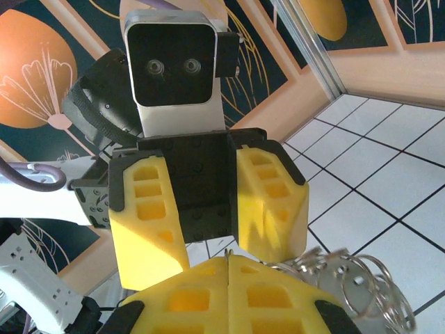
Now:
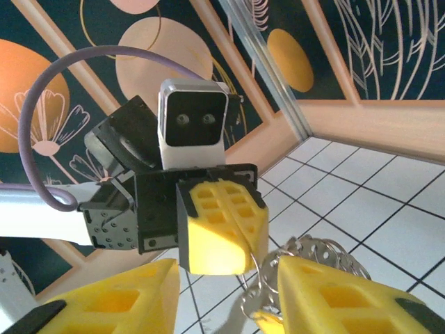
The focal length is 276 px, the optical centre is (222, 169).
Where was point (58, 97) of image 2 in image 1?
[64, 67]
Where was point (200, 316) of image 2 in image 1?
hidden
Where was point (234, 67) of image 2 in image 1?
[253, 17]
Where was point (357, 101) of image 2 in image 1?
[402, 46]
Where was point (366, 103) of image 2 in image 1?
[413, 48]
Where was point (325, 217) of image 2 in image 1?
[357, 188]
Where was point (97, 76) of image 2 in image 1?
[102, 40]
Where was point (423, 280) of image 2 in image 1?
out of view
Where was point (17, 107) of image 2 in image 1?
[25, 80]
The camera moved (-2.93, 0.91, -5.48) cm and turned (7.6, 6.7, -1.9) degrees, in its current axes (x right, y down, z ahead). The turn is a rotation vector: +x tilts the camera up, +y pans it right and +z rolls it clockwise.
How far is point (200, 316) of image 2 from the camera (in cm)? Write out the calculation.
In image 1: hidden, so can't triangulate
Depth by eye ~ 51.0 cm
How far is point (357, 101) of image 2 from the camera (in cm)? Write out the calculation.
In image 1: (402, 46)
Lens distortion: small
Corrected for the turn = (402, 46) rotated by (-7.6, -6.7, 1.9) degrees = (355, 99)
Parallax in x = 355 - 357 = -2 px, too small to triangulate
Depth by eye ~ 58.4 cm
